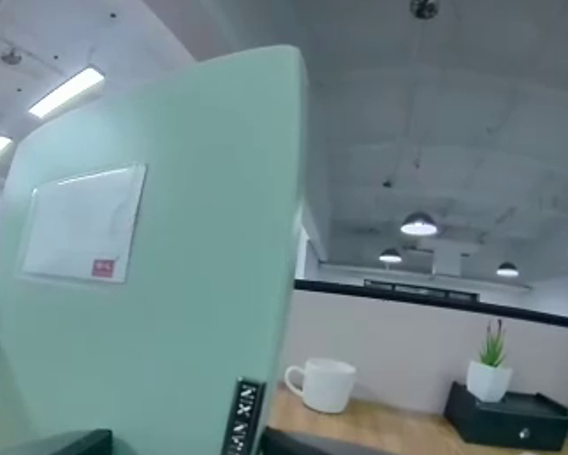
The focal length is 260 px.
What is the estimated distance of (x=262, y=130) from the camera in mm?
97

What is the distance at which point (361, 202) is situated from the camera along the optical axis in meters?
5.423

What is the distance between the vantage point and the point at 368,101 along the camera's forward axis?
3.496 m

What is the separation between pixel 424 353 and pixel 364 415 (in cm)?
19.6

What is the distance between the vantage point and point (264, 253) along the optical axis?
83mm

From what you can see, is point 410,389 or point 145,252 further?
point 410,389

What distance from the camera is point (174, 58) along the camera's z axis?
2843 millimetres

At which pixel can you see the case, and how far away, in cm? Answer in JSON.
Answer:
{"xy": [152, 368], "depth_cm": 7.2}

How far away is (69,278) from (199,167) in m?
0.071

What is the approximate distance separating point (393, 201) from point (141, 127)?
5637 millimetres

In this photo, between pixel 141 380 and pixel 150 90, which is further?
pixel 150 90

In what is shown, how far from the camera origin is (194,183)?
0.092 metres

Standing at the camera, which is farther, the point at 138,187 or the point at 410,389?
the point at 410,389

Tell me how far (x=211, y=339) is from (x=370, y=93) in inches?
152.80

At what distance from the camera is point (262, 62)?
0.355 feet

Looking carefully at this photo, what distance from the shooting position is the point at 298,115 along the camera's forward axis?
9.9cm

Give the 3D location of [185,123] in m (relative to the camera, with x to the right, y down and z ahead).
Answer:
(-0.036, -0.042, 0.101)

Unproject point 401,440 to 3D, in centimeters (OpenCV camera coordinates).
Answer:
(23.1, 33.3, 37.4)
